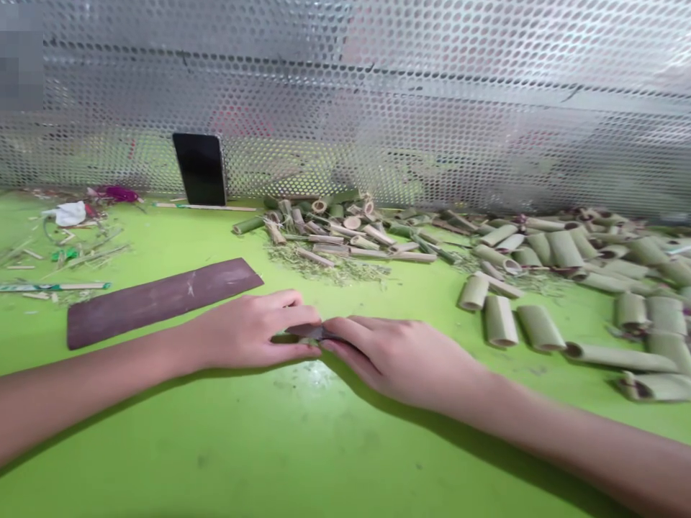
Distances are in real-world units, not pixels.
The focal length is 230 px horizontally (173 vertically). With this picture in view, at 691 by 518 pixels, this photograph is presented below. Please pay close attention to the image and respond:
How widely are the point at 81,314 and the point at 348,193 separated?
47.7 centimetres

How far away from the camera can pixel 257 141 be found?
0.44m

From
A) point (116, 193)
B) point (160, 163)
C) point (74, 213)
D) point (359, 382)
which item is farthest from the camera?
point (160, 163)

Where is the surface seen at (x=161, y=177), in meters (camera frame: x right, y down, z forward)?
(-0.559, -0.338, 0.579)

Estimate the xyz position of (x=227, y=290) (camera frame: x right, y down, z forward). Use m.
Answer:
(-0.152, 0.056, 0.271)

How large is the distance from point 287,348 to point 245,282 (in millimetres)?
129

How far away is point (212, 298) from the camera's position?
0.839 ft

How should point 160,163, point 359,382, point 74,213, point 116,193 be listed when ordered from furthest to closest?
point 160,163
point 116,193
point 74,213
point 359,382

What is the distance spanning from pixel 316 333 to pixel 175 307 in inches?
6.66

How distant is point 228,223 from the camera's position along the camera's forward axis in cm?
38.6

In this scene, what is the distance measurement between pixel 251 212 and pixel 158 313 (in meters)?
0.30

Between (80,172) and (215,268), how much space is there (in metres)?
0.73

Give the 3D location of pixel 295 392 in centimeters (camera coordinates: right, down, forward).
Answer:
(-4.7, 16.5, 21.2)

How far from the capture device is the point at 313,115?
412 mm

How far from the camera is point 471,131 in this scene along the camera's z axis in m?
0.50

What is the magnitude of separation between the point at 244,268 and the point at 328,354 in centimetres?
18.1

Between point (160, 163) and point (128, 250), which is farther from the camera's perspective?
point (160, 163)

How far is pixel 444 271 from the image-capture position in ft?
1.39

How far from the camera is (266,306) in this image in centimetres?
20.7

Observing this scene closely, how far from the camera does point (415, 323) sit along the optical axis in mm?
245

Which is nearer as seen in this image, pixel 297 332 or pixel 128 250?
pixel 297 332

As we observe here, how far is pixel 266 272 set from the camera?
316mm

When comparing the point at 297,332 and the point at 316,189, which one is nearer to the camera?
the point at 297,332
